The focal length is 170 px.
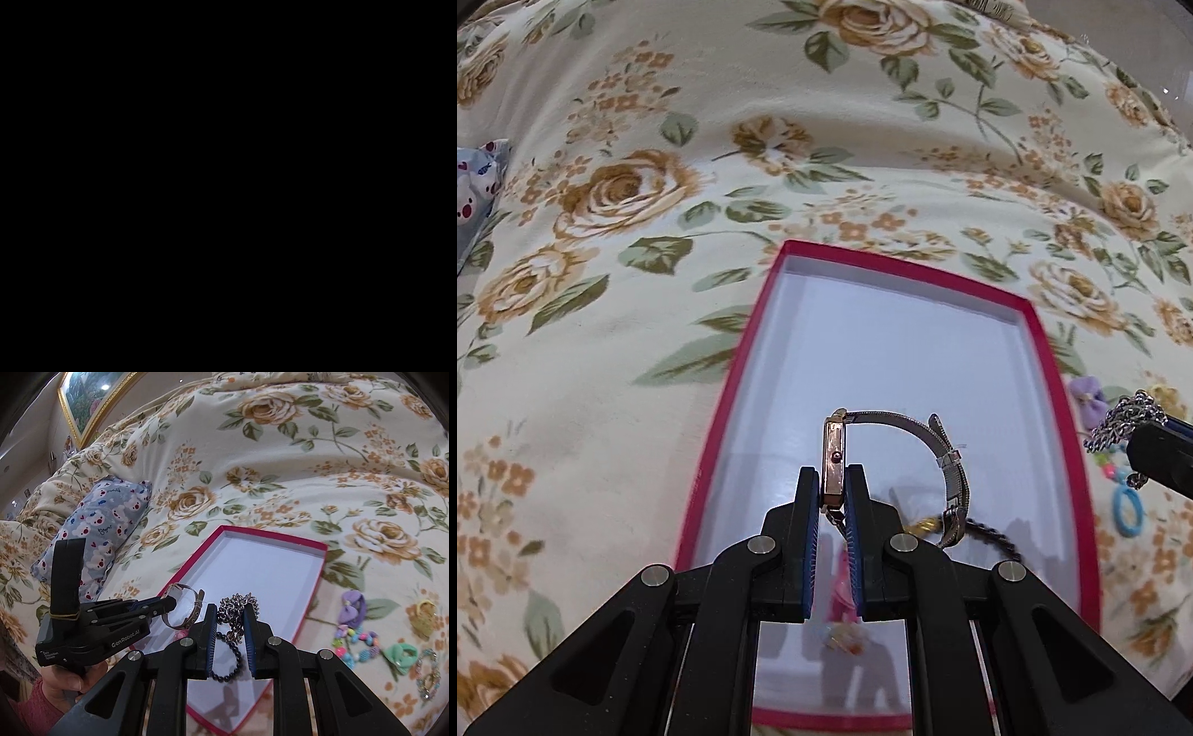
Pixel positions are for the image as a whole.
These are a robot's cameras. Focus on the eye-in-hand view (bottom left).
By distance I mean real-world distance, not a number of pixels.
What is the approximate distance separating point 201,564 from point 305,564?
0.17 m

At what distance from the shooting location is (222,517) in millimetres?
423

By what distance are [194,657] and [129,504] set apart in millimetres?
644

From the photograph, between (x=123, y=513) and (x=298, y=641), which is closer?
(x=298, y=641)

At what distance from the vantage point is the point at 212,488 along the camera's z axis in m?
0.48

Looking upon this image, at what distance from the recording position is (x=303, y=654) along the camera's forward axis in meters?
0.07

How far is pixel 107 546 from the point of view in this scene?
18.56 inches

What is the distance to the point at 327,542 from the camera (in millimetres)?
247

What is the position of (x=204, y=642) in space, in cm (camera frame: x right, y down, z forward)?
(-1.2, 3.9, 8.0)

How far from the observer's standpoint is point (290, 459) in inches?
14.35

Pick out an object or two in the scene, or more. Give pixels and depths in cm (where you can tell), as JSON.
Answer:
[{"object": "pale bead bracelet", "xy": [428, 673]}, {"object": "mint green bow", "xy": [401, 654]}, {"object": "multicoloured bead bracelet", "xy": [357, 645]}, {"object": "dark beaded bracelet", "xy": [227, 660]}, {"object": "purple fabric bow", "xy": [352, 607], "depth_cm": 15.4}, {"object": "bunched silver link chain", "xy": [238, 604]}]

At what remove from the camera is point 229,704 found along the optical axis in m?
0.14

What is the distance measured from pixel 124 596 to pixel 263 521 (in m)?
0.38

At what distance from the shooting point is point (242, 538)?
31.8cm

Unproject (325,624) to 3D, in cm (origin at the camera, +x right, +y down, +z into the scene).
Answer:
(11.4, 7.1, 17.0)

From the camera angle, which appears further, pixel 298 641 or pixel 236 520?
pixel 236 520

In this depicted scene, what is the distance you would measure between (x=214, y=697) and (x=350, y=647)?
0.528 ft

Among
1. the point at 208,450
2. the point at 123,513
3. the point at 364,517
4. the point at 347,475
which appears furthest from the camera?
the point at 123,513
